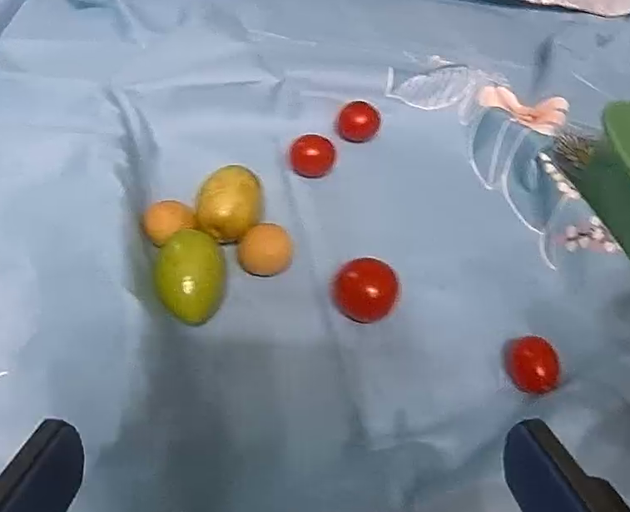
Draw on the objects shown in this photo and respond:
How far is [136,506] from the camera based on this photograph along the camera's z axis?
16.6 cm

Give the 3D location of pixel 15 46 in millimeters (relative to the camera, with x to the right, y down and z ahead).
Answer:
(-252, -182, 354)

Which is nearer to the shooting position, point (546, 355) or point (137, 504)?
point (137, 504)

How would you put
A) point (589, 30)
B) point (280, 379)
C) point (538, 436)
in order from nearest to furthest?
point (538, 436) < point (280, 379) < point (589, 30)

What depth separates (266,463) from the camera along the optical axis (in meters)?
0.192

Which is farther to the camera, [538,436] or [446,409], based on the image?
[446,409]

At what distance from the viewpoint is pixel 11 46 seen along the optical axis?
1.163 feet

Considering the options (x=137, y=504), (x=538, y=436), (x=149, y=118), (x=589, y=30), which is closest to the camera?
(x=538, y=436)

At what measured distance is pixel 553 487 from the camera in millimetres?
84

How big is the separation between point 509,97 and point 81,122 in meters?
0.353

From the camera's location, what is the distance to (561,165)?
0.327 metres

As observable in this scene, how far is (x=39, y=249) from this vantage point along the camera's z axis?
0.230 m

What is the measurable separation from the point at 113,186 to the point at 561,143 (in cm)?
31.7

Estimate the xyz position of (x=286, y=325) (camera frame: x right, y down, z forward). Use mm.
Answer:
(-13, 33, 241)

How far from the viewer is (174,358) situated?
0.210 m

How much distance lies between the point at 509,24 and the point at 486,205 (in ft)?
1.279

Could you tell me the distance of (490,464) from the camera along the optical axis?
185mm

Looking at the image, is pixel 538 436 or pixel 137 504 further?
pixel 137 504

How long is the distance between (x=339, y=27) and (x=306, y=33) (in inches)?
1.94

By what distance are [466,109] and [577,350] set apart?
0.683 feet

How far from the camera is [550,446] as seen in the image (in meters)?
0.092

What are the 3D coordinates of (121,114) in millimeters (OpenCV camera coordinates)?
(-113, -84, 277)

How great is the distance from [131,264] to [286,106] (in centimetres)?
17.5
